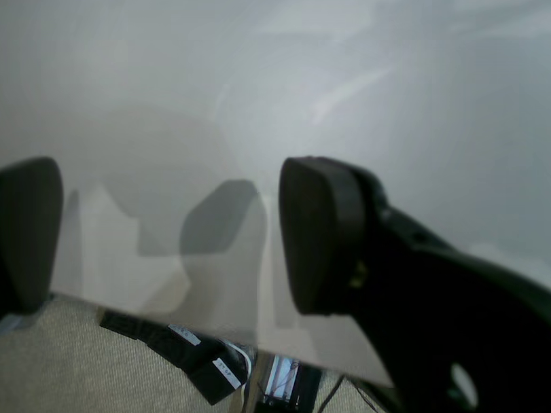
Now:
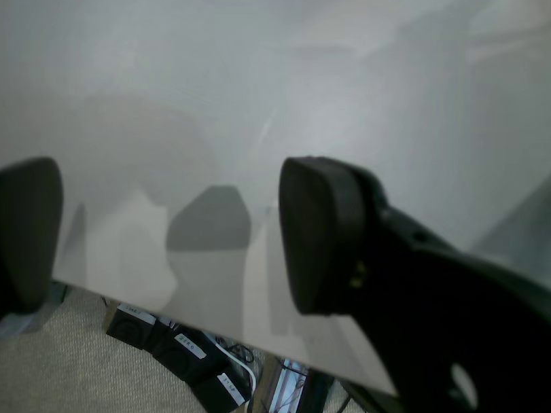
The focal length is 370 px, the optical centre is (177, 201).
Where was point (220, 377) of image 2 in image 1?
[215, 362]
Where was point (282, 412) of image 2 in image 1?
[279, 393]
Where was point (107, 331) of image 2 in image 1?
[100, 323]
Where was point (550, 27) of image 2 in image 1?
[537, 2]
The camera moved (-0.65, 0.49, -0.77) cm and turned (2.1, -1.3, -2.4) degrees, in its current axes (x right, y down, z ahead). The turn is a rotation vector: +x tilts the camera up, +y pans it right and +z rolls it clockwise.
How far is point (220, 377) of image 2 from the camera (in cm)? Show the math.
In image 1: (215, 362)
Lens distortion: small
With the camera's turn undone = (215, 362) rotated by (-2.1, 1.3, 2.4) degrees = (217, 380)
Parallax in x = 217 - 220 = -3 px, too small to triangulate
Depth ≈ 82.3 cm
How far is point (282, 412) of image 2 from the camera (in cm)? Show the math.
In image 1: (279, 393)
Lens distortion: small
With the camera's turn undone = (279, 393) rotated by (-2.1, 1.3, 2.4) degrees = (282, 416)
Parallax in y = 416 - 412 = 4 px, too small to triangulate
Depth ≈ 78.8 cm
